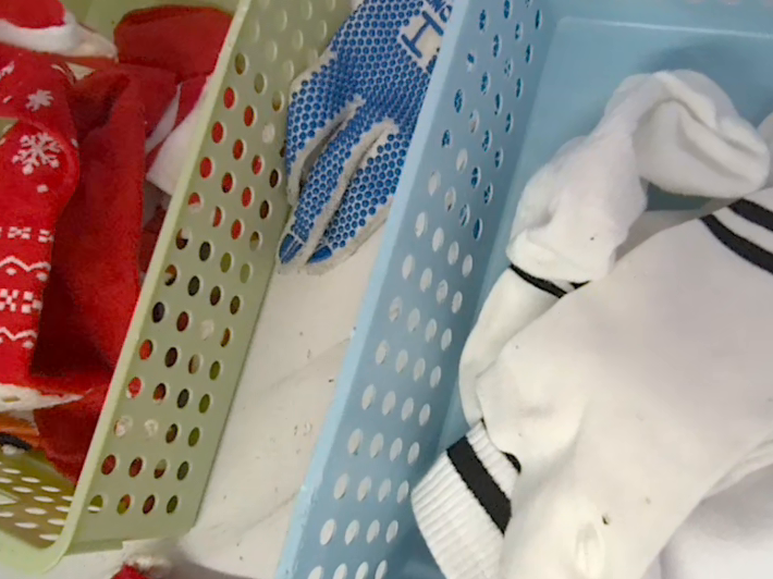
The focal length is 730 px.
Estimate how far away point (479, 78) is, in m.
0.275
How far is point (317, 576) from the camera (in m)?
0.248
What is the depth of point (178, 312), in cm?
30.5
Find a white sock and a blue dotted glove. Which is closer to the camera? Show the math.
White sock: at (632, 396), depth ≈ 21.8 cm
Blue dotted glove: at (363, 91), depth ≈ 36.0 cm
Depths: 21.8 < 36.0
Closer: white sock
